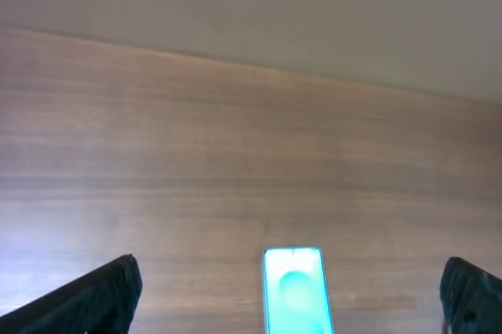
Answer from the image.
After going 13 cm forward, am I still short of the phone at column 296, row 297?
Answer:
Yep
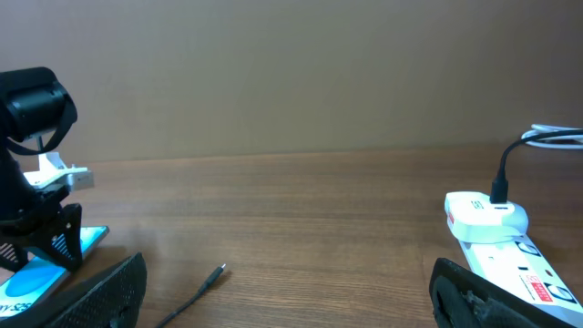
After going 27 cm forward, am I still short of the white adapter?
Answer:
Nope
